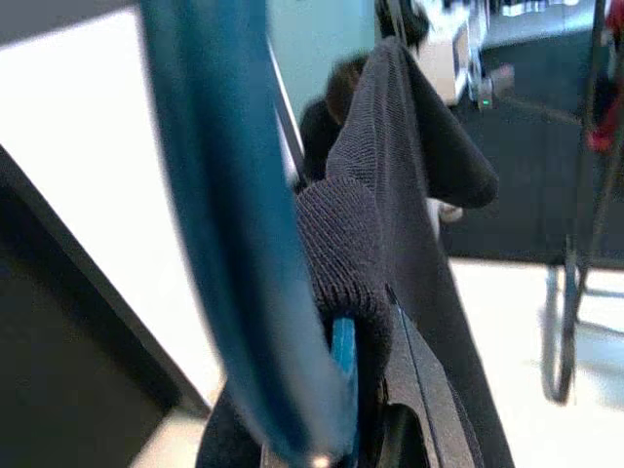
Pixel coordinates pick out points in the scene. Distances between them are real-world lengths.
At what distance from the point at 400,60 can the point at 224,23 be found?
0.140m

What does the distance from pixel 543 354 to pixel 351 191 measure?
1126mm

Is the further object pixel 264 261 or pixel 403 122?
pixel 403 122

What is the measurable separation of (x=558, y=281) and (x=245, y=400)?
131.5cm

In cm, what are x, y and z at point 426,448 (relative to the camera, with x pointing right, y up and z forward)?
(1.8, -3.6, 6.2)

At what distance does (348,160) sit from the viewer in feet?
0.412

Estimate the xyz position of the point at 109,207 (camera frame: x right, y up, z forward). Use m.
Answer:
(-0.446, 0.044, 0.847)

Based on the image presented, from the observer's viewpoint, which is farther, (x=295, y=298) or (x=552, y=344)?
(x=552, y=344)

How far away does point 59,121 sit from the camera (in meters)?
0.756

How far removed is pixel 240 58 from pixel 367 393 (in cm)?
6.3

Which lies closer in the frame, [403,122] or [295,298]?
[295,298]

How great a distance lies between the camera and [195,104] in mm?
61

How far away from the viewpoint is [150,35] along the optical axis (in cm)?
6.2

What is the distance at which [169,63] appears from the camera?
0.061 m

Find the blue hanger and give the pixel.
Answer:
[234,224]

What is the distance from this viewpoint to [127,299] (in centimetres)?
86.9

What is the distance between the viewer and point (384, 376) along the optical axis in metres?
0.072

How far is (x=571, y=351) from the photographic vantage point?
0.962m
